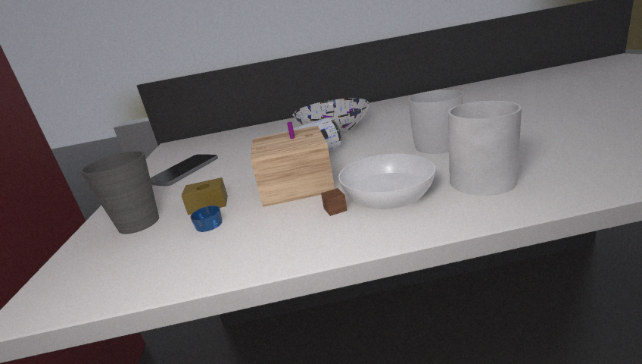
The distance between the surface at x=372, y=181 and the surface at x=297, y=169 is 11.7 centimeters.
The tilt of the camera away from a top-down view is 67°.
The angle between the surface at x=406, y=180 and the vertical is 90°.
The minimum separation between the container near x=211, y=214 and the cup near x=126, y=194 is 7.6 centimeters.
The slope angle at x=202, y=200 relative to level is 90°.
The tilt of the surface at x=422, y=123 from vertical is 2°.
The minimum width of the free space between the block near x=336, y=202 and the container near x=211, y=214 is 14.8 centimeters.
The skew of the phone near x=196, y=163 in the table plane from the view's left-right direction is 63°.
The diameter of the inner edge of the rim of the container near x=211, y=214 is 4.0 centimeters.
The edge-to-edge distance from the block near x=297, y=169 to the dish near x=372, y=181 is 1.3 centimeters.
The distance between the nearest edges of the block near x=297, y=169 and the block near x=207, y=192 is 5.9 centimeters.
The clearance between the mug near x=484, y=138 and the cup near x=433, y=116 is 5.0 centimeters.
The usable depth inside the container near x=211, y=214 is 1.5 centimeters.
